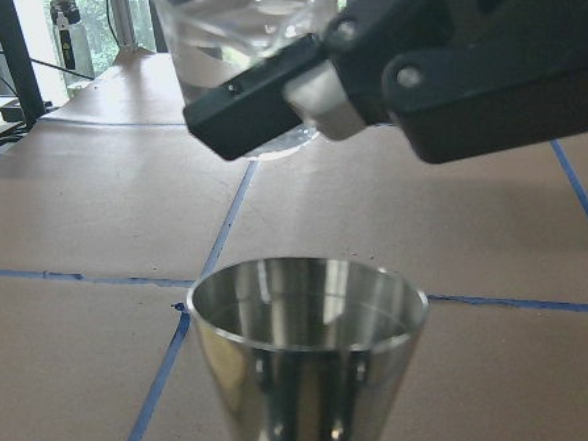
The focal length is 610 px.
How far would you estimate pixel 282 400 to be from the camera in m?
0.180

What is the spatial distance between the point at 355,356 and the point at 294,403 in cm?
2.3

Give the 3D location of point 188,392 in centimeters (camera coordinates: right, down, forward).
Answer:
(-8.5, 13.8, 49.4)

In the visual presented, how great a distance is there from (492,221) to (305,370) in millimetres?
556

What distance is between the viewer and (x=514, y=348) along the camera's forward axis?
0.523m

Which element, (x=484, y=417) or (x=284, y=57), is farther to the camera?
(x=484, y=417)

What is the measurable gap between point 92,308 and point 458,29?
1.725 feet

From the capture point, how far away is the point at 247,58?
15.6cm

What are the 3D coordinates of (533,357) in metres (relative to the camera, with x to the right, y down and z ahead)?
(0.193, 0.110, 0.513)

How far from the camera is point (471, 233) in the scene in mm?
669

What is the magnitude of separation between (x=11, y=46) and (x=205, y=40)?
102.4 cm

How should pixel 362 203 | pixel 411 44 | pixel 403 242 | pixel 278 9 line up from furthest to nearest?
pixel 362 203 > pixel 403 242 > pixel 278 9 > pixel 411 44

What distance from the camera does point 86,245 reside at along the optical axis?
0.686 meters

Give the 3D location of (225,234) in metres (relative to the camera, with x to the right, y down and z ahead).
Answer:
(-0.078, 0.016, 0.691)

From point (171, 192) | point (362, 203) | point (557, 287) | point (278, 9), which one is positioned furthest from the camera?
point (171, 192)

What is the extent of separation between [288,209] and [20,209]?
0.346 m

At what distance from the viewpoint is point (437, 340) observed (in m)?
0.534

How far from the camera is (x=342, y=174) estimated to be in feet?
2.623

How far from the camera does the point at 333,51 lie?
0.447 feet

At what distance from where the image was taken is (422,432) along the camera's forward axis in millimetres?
455

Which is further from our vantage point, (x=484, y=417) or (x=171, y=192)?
(x=171, y=192)

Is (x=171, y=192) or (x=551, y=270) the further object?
(x=171, y=192)

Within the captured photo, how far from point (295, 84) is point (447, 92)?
1.50 inches
